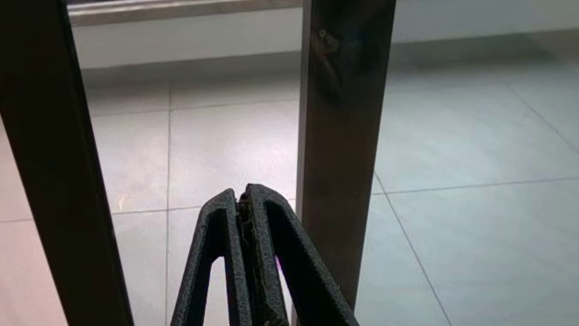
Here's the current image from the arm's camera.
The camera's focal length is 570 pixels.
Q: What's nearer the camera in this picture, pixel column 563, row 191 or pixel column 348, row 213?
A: It looks like pixel column 348, row 213 is nearer.
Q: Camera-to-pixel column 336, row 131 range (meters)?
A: 0.63 metres, roughly.
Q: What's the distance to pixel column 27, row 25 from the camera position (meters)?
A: About 0.50 metres.
